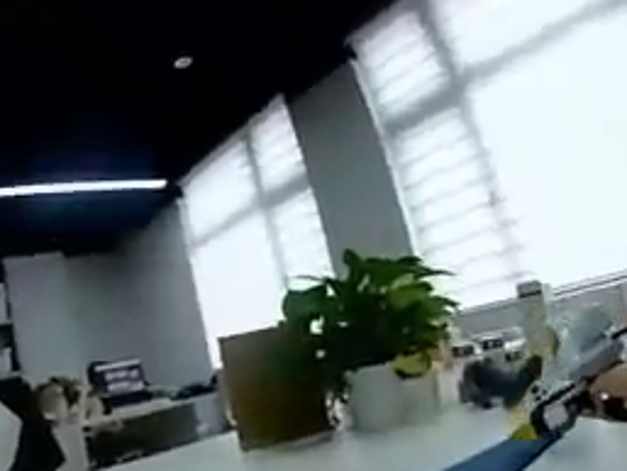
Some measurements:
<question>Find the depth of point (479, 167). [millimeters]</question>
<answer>2615 mm, roughly.</answer>
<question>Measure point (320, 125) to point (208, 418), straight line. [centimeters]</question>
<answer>That's roughly 210.1 cm.</answer>
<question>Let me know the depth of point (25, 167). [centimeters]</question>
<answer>Its depth is about 355.7 cm.</answer>
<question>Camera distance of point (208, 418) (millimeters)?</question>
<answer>About 3265 mm.</answer>
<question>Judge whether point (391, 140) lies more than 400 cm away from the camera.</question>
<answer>No.</answer>
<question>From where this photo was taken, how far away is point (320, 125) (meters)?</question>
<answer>Approximately 3.349 m.</answer>
